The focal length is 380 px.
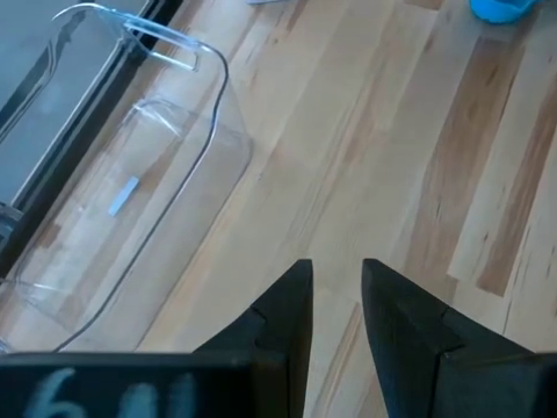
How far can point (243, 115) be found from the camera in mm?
374

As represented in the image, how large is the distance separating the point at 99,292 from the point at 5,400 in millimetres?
337

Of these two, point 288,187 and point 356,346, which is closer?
point 356,346

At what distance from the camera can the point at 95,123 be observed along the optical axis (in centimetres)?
40.3

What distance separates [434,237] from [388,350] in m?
0.239

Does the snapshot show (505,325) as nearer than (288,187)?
Yes

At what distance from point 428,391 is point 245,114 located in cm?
34.2

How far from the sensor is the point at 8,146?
1.335 feet

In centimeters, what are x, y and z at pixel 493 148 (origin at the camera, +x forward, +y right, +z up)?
(30.9, 18.5, 5.2)

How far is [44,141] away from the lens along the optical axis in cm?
40.1

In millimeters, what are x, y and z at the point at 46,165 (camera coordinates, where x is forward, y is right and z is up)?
(390, -230, 43)

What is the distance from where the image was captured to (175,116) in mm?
389

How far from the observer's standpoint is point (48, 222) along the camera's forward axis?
380 mm

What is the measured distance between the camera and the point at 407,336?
0.068m

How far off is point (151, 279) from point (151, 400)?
1.044 feet

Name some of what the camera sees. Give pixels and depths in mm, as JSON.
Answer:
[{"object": "basket", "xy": [107, 203], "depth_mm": 372}]

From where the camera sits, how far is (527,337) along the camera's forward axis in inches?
10.18

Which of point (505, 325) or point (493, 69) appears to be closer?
point (505, 325)
